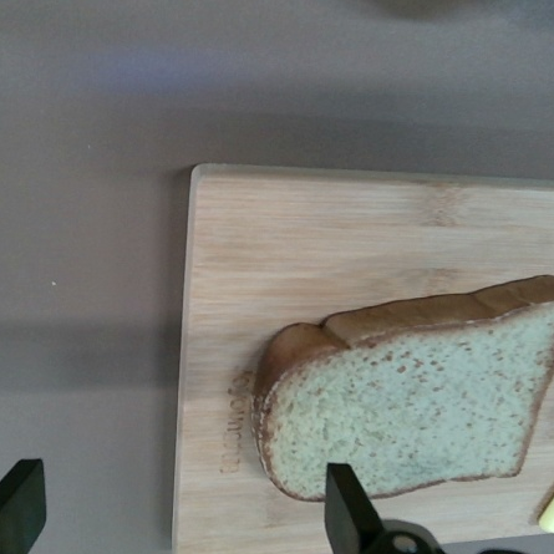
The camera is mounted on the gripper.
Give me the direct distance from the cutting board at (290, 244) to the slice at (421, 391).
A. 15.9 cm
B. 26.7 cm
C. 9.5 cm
C. 9.5 cm
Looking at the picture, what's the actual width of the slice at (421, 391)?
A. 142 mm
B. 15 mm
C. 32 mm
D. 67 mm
A. 142 mm
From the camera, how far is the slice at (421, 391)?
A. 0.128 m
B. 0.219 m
B. 0.219 m
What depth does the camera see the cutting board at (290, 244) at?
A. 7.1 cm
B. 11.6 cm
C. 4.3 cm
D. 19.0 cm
D. 19.0 cm
